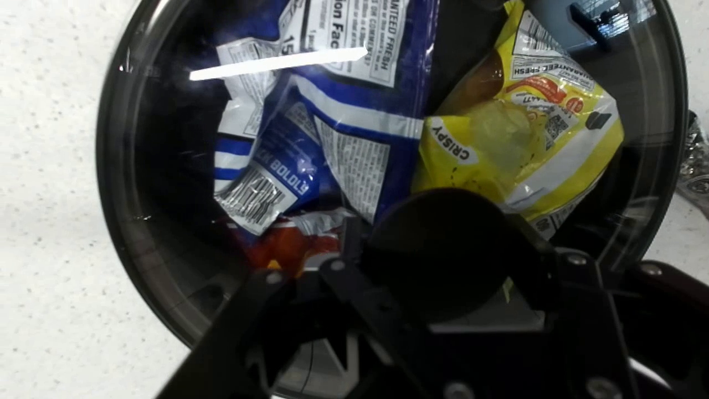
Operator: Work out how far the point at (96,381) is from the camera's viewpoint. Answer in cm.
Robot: 30.9cm
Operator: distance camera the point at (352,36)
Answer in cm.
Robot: 15.7cm
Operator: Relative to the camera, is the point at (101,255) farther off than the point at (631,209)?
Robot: Yes
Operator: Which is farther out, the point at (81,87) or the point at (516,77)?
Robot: The point at (81,87)
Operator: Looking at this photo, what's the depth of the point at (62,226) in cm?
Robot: 26.2cm
